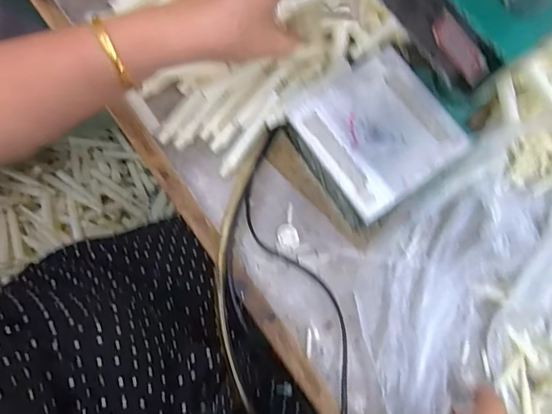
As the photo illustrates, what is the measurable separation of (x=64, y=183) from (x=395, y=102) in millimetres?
633

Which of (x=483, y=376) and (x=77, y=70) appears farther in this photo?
(x=483, y=376)

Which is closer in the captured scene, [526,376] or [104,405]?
[104,405]

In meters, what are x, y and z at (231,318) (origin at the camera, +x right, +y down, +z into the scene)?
(-0.049, 0.124, 0.490)

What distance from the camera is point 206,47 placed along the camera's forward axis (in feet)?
1.043

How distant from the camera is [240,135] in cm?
41.7

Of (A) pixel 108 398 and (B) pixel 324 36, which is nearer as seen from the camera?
(A) pixel 108 398

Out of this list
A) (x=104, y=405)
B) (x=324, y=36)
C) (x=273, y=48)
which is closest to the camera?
(x=104, y=405)

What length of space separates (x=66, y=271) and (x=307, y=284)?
0.249m

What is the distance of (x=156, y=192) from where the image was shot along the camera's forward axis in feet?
2.981

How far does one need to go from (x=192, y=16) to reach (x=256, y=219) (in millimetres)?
185

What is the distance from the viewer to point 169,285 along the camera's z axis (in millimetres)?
468

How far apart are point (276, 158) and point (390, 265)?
0.149 m

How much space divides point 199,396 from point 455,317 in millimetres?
222

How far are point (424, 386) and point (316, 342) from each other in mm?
96

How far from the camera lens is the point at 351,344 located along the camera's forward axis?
1.229ft

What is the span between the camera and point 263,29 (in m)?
0.324

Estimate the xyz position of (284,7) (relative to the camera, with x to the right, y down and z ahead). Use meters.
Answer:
(0.006, -0.146, 0.317)

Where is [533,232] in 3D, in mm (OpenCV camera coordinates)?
(233, 23, 390)

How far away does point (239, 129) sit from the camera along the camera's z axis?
41.9 cm

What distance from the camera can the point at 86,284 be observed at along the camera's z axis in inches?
17.46

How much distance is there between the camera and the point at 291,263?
40.8 centimetres

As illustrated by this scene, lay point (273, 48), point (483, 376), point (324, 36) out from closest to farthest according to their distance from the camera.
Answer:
1. point (273, 48)
2. point (483, 376)
3. point (324, 36)
